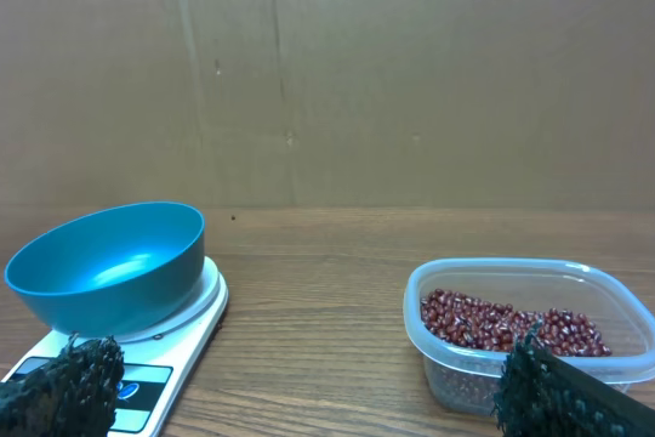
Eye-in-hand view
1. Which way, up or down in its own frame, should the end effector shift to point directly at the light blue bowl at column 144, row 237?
down
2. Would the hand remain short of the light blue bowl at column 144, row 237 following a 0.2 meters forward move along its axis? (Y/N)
Y
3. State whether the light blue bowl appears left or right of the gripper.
left
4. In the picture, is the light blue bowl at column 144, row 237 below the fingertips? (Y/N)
N
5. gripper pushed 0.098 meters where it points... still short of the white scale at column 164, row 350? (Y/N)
Y
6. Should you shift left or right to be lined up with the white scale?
left
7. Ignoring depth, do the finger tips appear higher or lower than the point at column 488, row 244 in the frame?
lower
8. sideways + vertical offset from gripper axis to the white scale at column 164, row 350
left: 0.132 meters; down: 0.174 meters
